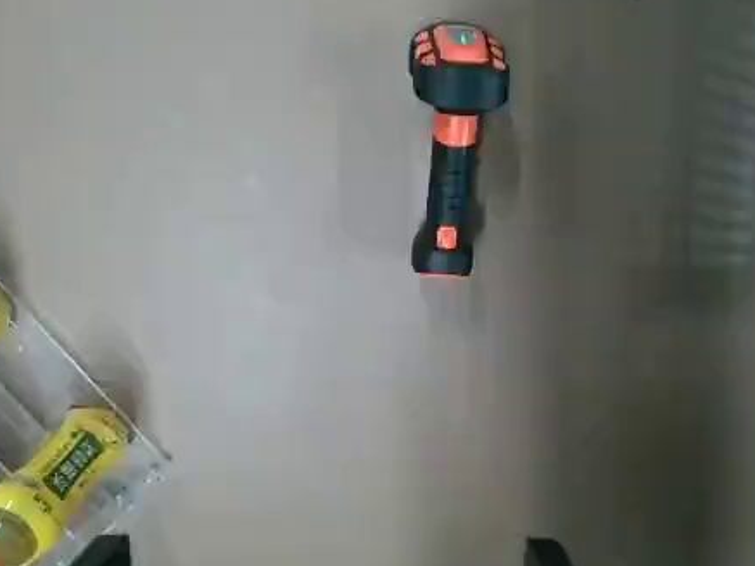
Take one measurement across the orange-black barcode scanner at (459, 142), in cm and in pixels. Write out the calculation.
True size ~ 19.6 cm
Edge pixels: (459, 23), (459, 275)
Size in pixels = 275 - 23 = 252 px
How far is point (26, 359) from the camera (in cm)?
62.6
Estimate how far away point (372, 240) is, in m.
0.590
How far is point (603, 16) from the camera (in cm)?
53.4
